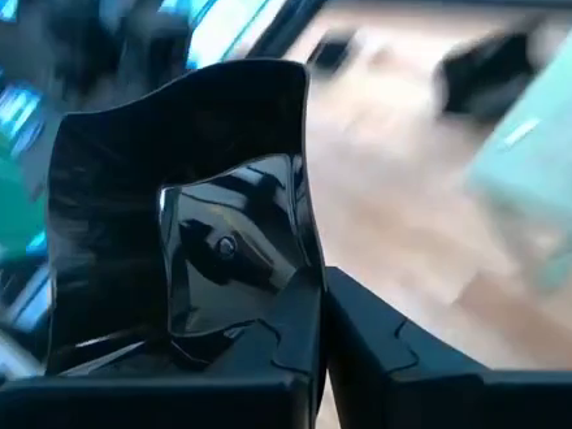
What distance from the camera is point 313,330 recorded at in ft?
0.233

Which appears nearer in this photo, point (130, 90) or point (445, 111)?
point (130, 90)

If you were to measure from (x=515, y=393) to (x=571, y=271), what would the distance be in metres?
0.319

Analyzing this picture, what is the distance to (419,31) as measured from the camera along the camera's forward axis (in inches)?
20.23

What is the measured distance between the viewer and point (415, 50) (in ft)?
1.647

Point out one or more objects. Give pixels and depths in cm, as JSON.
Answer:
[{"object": "square black mini plate", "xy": [185, 235], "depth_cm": 13.7}]

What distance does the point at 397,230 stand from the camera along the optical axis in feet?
1.312

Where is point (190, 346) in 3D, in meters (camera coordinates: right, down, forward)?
(-0.029, 0.040, 0.129)

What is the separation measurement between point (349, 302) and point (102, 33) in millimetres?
387

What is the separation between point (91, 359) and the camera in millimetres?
129

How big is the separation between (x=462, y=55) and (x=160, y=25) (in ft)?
0.938

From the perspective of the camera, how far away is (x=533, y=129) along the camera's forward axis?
0.645 ft

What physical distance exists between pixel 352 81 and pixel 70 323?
48.7cm

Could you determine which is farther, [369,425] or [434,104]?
[434,104]

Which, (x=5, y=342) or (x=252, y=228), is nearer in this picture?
(x=252, y=228)

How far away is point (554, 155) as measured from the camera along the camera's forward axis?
0.606 ft

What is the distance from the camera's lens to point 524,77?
1.265 feet

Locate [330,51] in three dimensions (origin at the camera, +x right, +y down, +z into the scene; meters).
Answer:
(0.064, -0.234, 0.602)
